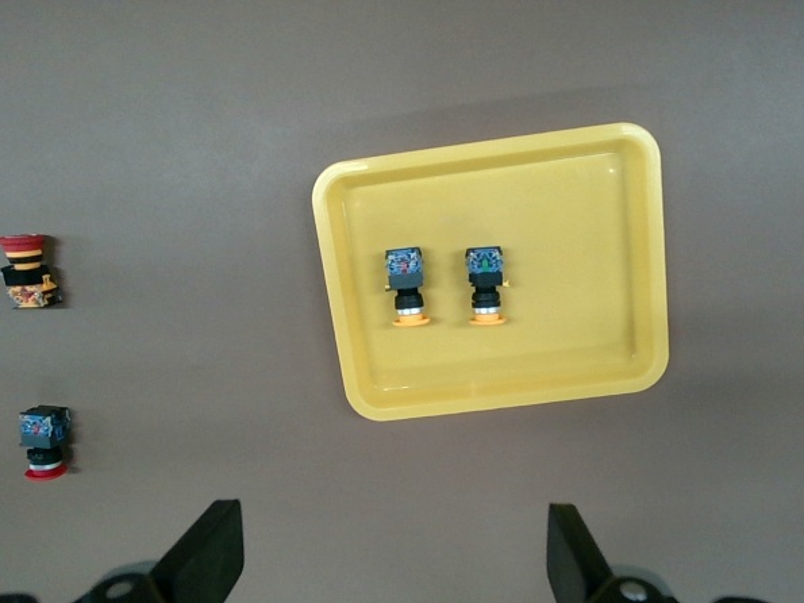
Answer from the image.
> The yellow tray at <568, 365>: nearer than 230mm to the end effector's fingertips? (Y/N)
N
